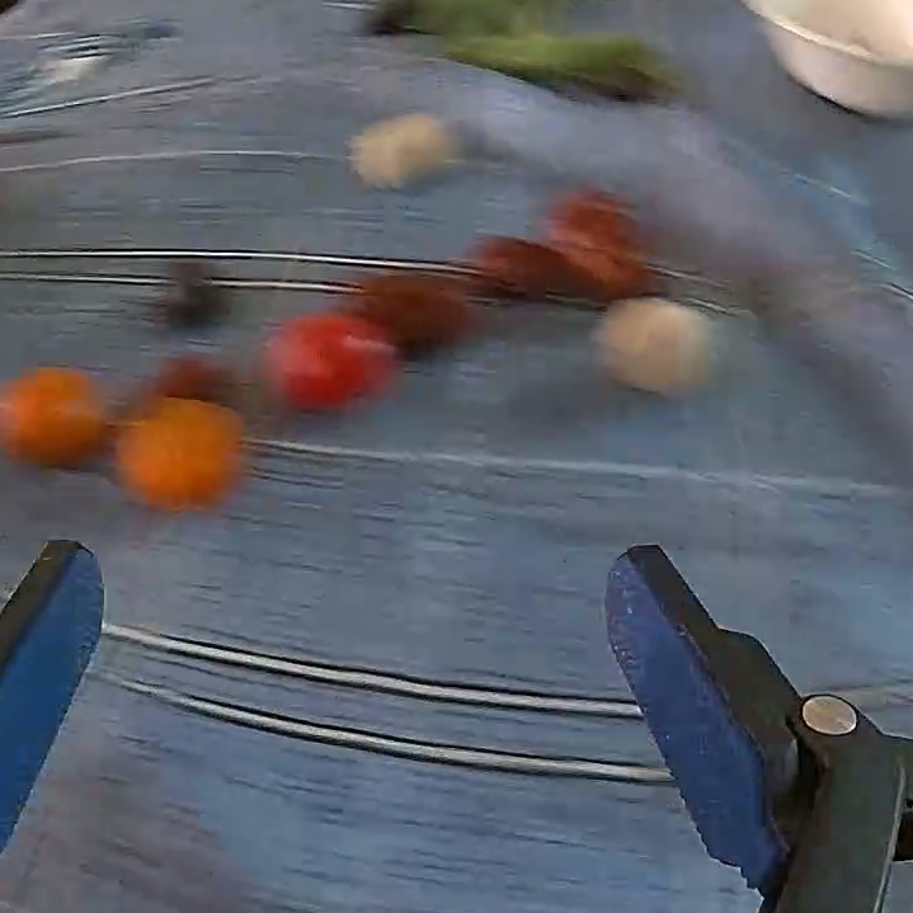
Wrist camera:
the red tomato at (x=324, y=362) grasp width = 1.5 inches
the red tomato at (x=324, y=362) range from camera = 9.1 inches
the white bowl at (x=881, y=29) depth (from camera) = 13.8 inches
